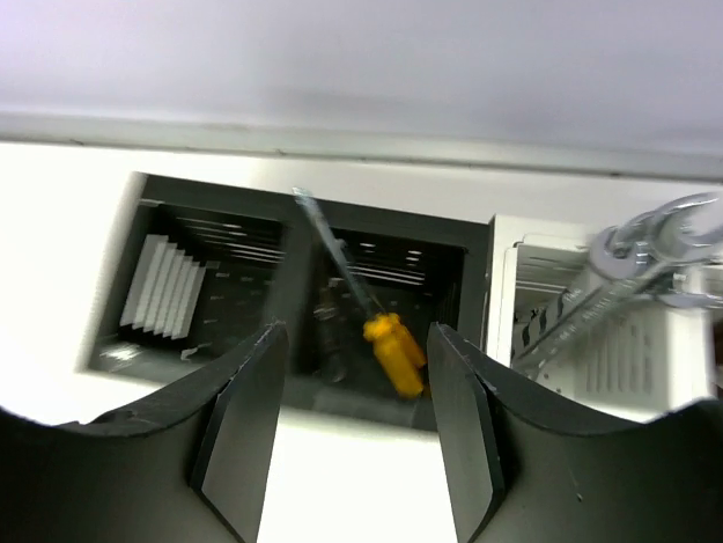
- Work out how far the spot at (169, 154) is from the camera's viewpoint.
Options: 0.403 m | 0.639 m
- 0.403 m
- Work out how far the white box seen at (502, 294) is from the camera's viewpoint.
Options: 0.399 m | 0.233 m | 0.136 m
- 0.233 m
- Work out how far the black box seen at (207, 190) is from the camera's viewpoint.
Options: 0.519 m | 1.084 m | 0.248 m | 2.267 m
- 0.248 m
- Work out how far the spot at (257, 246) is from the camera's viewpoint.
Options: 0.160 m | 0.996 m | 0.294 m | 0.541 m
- 0.294 m
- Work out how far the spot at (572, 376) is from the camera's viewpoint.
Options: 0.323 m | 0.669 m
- 0.323 m
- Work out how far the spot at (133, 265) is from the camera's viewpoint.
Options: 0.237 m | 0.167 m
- 0.237 m
